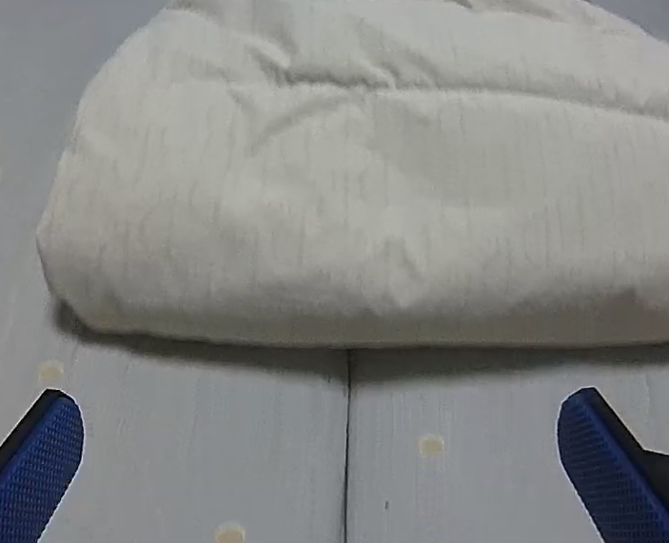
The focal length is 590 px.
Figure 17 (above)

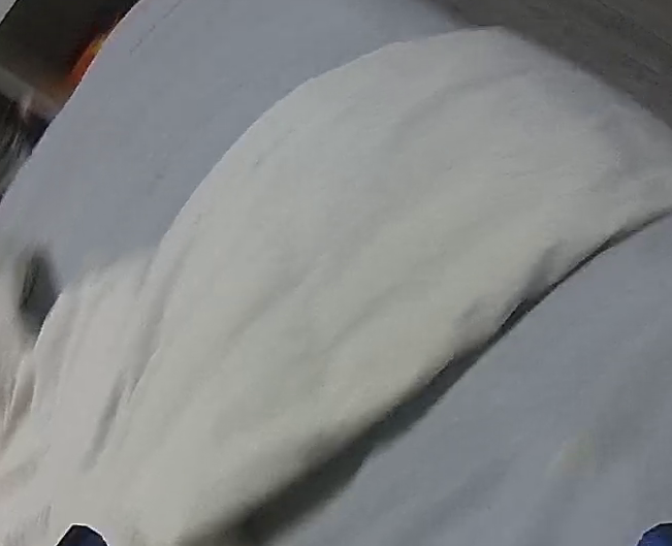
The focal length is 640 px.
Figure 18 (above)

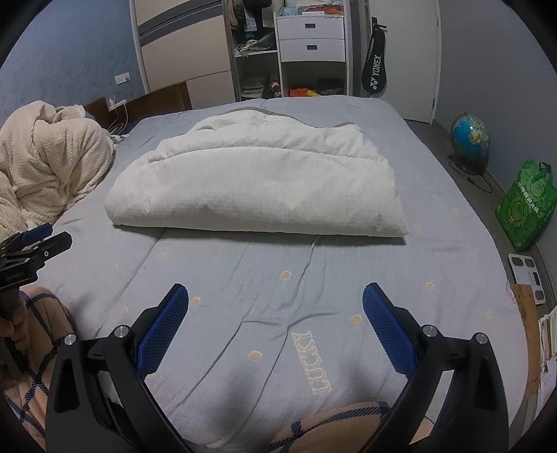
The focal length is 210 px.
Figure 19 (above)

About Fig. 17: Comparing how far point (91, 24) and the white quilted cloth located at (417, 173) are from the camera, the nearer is the white quilted cloth located at (417, 173).
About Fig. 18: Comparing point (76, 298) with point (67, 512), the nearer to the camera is point (67, 512).
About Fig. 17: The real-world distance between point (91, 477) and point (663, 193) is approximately 0.31 meters.
